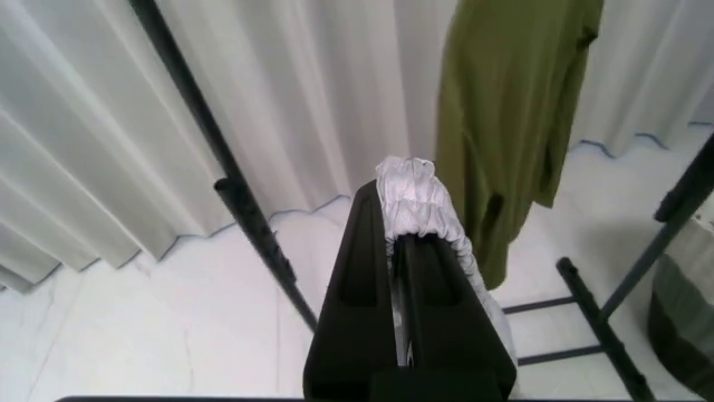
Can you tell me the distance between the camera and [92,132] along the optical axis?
41.88 inches

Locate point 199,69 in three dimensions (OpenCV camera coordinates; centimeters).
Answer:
(-42.8, -36.4, 97.8)

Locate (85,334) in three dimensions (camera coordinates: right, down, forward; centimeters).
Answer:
(-91.4, 44.5, 120.0)

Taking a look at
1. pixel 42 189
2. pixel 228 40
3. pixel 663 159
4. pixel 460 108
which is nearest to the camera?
pixel 460 108

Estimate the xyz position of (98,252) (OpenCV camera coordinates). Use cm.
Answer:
(-94.9, 18.5, 131.5)

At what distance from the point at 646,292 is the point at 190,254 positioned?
4.937 ft

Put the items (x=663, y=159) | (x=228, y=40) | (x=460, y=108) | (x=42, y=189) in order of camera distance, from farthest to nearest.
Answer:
(x=663, y=159)
(x=42, y=189)
(x=228, y=40)
(x=460, y=108)

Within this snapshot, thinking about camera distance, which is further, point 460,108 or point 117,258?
point 117,258

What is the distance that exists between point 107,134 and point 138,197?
25.3 cm

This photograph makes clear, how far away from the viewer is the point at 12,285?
4.353ft

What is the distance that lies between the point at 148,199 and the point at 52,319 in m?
0.544

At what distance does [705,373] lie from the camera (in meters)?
0.773

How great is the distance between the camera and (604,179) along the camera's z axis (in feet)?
4.299

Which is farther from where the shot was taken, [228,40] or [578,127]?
[578,127]

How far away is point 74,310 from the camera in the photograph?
127.3 cm

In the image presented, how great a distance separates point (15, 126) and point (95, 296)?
2.095ft

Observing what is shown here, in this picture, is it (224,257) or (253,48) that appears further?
(224,257)

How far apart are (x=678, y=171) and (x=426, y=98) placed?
0.971 meters

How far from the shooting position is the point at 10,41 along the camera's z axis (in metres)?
0.855

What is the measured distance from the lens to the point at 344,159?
120.9 cm

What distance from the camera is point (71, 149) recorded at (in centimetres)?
104.6

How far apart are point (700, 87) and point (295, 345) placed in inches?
64.65

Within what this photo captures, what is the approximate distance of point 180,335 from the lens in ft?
3.757
